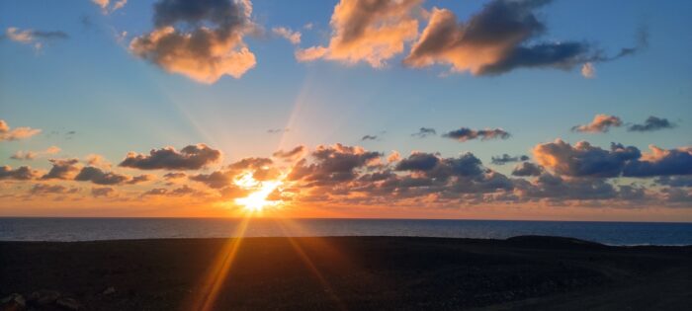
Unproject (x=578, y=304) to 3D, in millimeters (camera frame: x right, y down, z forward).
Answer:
(11334, 7267, 24734)

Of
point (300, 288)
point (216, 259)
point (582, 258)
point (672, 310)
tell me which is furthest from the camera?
point (582, 258)

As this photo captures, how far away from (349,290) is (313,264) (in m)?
10.2

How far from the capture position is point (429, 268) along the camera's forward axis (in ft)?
122

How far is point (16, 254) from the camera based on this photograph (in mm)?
38000

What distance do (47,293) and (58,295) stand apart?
59cm

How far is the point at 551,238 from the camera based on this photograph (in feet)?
217

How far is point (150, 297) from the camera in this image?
24.6 meters

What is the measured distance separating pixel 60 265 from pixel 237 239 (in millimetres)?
26970

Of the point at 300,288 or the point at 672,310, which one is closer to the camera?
the point at 672,310

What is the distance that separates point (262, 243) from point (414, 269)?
69.7 feet

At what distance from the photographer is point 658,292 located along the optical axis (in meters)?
28.2

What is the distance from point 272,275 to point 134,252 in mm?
14937

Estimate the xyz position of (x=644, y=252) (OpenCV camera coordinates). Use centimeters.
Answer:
(3252, 1057, 5544)

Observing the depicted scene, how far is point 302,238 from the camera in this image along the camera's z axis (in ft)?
207

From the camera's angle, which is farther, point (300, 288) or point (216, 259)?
point (216, 259)

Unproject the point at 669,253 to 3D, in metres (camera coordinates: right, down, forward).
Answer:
(34.63, 10.47, 54.34)

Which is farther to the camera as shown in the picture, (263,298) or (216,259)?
(216,259)

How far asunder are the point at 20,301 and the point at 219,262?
18253mm

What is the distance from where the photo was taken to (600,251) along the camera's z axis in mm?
55062

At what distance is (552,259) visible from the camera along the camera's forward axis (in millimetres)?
44844

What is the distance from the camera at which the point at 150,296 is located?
24797 millimetres

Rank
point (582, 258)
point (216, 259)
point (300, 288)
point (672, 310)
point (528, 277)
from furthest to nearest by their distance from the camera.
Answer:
point (582, 258)
point (216, 259)
point (528, 277)
point (300, 288)
point (672, 310)
